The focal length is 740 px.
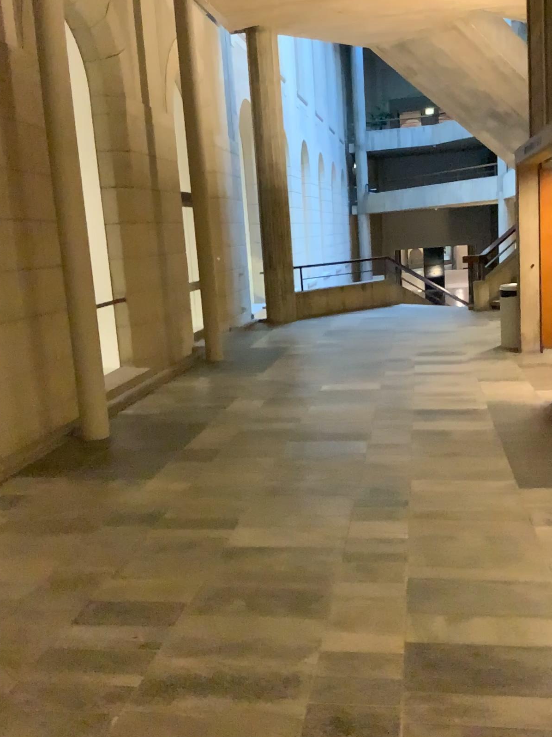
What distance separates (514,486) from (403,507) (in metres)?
0.68

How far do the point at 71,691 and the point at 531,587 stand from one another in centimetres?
182

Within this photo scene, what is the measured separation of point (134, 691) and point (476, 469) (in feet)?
8.52

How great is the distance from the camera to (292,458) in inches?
195

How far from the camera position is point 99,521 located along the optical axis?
4.15 meters

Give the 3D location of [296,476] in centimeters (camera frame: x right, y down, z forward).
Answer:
(13, 67, 463)

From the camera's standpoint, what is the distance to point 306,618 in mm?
2941

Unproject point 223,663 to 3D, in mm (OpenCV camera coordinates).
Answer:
(-186, 1054, 2688)

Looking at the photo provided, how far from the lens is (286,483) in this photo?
4520 mm

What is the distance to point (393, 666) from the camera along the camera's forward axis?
258 centimetres

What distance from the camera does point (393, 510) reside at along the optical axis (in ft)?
13.0

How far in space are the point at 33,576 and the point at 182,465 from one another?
5.24 ft

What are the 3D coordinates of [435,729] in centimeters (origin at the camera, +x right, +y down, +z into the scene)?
(48, 109, 225)

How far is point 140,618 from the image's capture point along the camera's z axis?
305 cm

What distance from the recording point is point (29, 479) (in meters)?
4.99

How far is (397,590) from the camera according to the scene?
309cm

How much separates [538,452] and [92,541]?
275cm
